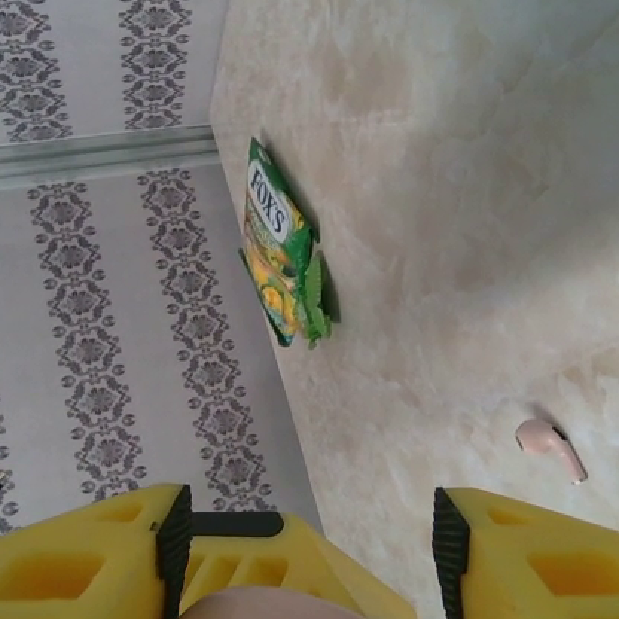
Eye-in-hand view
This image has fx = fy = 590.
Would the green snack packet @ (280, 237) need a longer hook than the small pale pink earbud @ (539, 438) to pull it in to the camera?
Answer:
Yes
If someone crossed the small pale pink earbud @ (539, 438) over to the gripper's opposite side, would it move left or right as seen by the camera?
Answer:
Left
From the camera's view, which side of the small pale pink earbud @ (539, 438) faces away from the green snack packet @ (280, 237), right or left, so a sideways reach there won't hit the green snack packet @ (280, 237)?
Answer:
Right
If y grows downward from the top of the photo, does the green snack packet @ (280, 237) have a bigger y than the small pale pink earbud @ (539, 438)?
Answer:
No
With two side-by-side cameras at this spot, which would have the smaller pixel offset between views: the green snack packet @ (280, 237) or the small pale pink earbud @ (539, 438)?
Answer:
The green snack packet
